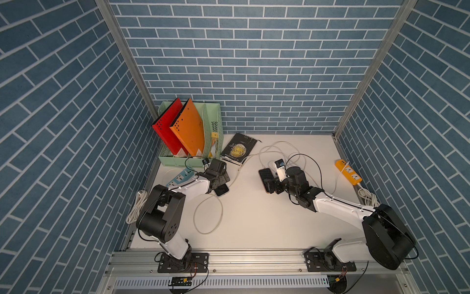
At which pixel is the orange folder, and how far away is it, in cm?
(185, 127), 86.6 cm
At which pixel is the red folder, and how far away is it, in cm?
(161, 126), 87.6 cm
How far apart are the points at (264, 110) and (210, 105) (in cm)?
33.1
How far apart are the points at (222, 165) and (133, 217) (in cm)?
53.5
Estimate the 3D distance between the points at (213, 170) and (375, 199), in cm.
80.6
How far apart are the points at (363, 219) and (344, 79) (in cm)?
78.8
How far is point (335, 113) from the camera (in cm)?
114.9
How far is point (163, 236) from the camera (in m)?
0.452
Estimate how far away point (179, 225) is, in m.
0.506
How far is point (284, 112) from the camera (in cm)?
113.4
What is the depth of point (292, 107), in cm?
110.8
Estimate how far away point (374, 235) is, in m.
0.434
